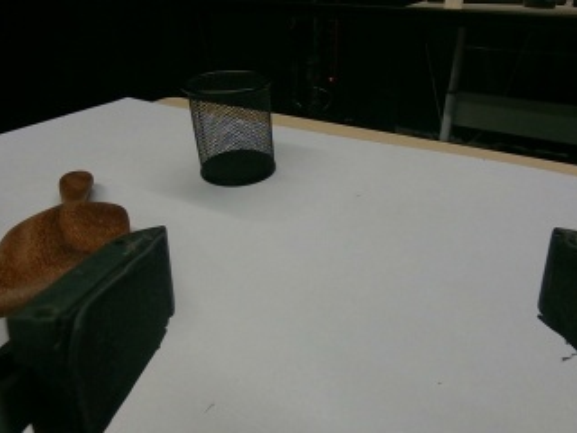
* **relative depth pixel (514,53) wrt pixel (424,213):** 54.2 in
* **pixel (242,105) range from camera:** 14.5 in
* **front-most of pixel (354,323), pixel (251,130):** pixel (354,323)
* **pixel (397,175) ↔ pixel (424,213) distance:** 3.0 in
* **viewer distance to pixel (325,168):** 17.1 in
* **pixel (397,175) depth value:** 16.2 in
